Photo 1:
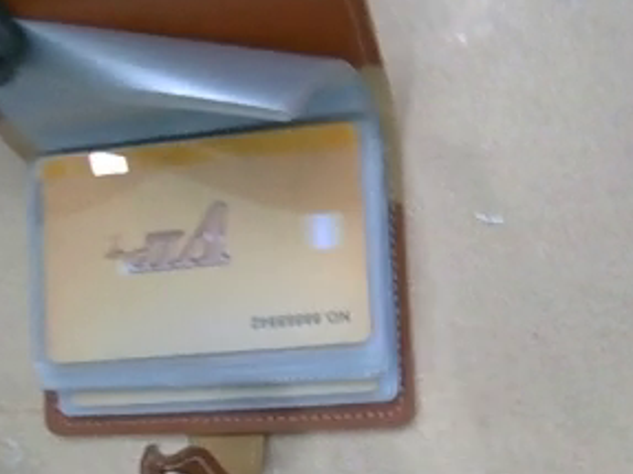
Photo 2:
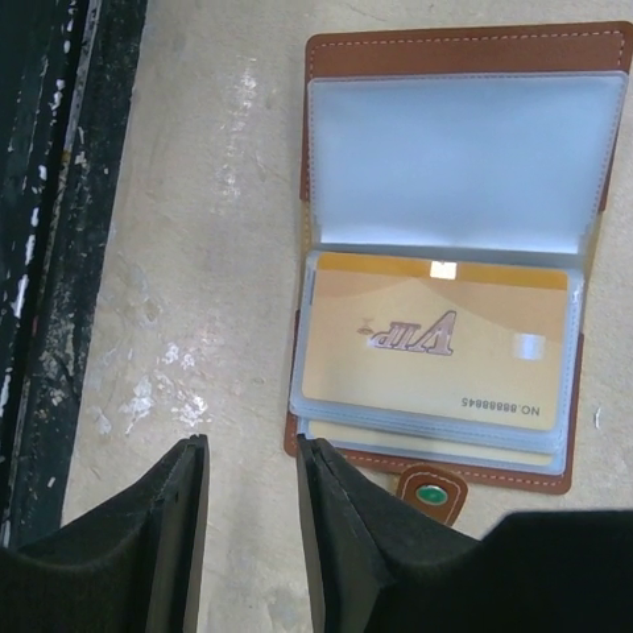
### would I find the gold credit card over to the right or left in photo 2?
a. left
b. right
b.

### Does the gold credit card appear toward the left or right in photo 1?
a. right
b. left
b.

